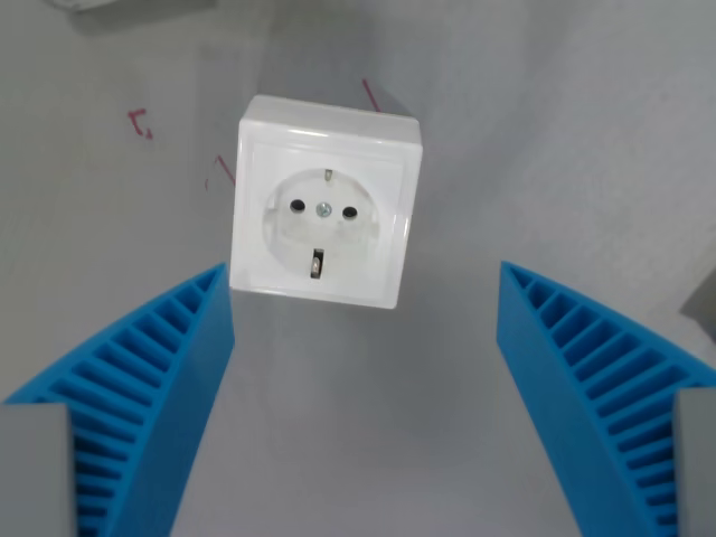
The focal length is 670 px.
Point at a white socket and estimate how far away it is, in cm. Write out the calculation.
Pixel: (327, 173)
Edges: (310, 297), (335, 106)
Apparent span = sqrt((335 - 310)^2 + (297 - 106)^2) = 193 px
True span: about 7.1 cm
Distance from the camera = focal length * true span / apparent span = 670 * 7.1 / 193 = 24.6 cm
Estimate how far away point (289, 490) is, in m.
0.336
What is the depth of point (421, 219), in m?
0.279
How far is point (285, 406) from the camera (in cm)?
31.6
